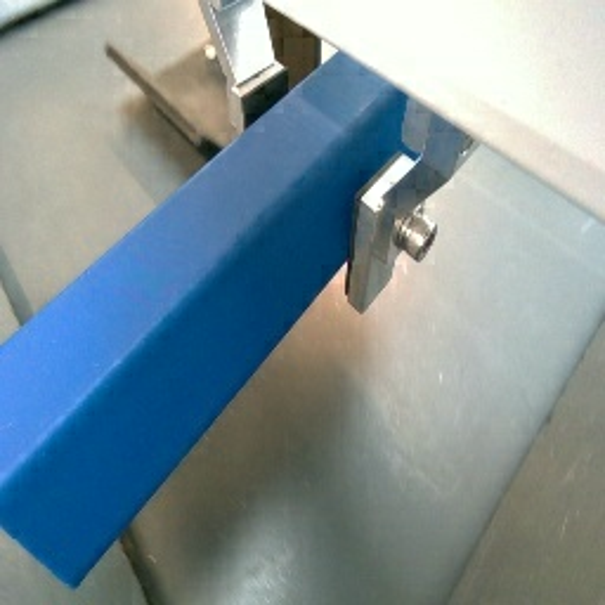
**Question:** When you look at this photo, can you tell me which of the two, the spot at <133, 69> or the spot at <225, 29>, is positioned farther away from the camera that took it?
**Answer:** the spot at <133, 69>

**Question:** When you look at this photo, can you tell me which of the two, the spot at <315, 275> or the spot at <81, 301>, is positioned farther away from the camera that took it?
**Answer:** the spot at <315, 275>

**Question:** When you look at this photo, can you tell me which of the two, the spot at <518, 220> or the spot at <48, 554>, is positioned farther away from the camera that took it?
**Answer:** the spot at <518, 220>

**Question:** Could you estimate how far the spot at <428, 440> is from the camera? Roughly is fine.
**Answer:** 17 cm

